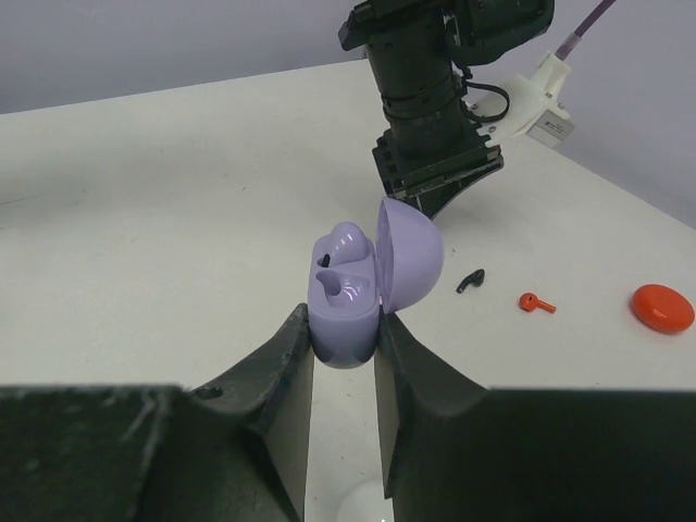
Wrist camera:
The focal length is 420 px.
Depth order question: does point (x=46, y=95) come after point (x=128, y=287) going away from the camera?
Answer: Yes
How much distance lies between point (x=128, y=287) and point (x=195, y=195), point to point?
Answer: Around 5.4 inches
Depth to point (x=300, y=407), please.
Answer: Around 3.9 inches
